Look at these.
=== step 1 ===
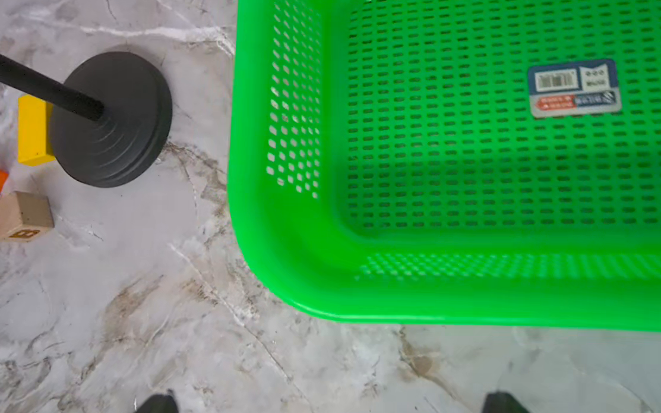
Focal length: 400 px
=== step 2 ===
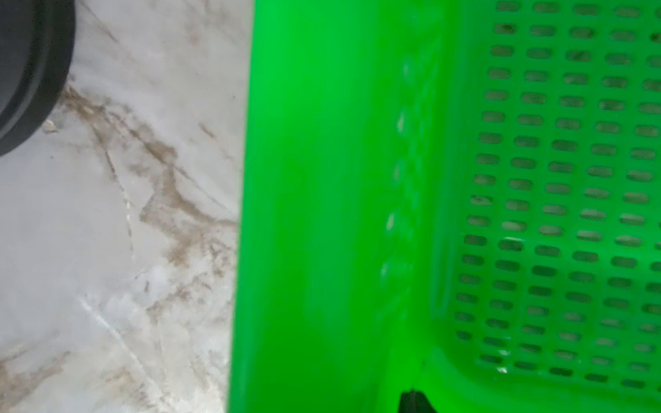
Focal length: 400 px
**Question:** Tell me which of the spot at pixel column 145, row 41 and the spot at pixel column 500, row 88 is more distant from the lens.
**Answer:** The spot at pixel column 145, row 41

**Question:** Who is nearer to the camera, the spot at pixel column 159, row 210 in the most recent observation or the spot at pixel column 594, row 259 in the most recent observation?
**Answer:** The spot at pixel column 594, row 259 in the most recent observation

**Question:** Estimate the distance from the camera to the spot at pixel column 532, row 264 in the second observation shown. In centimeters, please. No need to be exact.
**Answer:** About 13 centimetres

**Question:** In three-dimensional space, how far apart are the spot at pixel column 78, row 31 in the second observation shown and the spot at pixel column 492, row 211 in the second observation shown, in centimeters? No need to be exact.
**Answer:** About 17 centimetres

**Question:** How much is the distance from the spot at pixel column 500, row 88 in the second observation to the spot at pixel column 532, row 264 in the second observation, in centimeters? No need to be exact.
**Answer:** About 5 centimetres

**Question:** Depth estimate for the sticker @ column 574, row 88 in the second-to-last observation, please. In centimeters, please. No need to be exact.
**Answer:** About 26 centimetres

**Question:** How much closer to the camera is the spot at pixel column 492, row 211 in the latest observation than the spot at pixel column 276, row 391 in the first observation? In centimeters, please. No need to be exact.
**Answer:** 16 centimetres

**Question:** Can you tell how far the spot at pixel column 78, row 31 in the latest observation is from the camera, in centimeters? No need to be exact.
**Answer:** About 15 centimetres

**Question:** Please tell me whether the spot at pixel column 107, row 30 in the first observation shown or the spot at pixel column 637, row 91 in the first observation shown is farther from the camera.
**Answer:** The spot at pixel column 107, row 30 in the first observation shown

